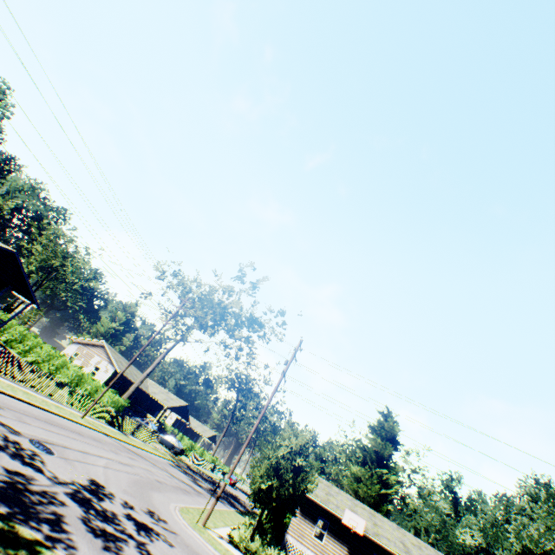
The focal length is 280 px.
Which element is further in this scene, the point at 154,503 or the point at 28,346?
the point at 28,346

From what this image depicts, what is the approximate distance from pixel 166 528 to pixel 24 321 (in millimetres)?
79651

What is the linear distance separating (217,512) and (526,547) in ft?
149

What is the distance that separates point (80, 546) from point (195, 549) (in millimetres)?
6632

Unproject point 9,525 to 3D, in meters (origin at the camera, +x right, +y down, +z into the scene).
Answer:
(-5.31, 4.91, 5.49)

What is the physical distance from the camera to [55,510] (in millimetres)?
7238

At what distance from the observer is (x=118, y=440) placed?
22172 mm

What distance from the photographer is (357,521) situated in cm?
2348

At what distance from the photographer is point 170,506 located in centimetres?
1418

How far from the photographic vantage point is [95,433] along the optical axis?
62.8 ft

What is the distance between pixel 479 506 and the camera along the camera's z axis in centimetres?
6044

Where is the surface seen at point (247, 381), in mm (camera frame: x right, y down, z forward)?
(-6196, 21461, 57469)

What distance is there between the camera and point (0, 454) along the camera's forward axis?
8.03 metres

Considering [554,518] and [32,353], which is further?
[554,518]

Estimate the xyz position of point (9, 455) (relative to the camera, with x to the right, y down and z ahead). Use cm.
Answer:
(-804, 534, 831)

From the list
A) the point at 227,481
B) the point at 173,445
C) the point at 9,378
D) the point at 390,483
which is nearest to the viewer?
the point at 227,481

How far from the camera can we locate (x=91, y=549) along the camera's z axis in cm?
669

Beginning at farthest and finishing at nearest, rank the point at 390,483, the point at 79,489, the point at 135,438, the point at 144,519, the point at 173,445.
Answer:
the point at 173,445 → the point at 390,483 → the point at 135,438 → the point at 144,519 → the point at 79,489

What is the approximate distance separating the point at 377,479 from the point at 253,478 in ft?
89.9

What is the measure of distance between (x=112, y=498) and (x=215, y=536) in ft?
22.6

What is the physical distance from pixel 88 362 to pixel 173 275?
753 inches

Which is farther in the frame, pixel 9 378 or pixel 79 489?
pixel 9 378

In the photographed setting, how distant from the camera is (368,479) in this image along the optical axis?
35281 millimetres
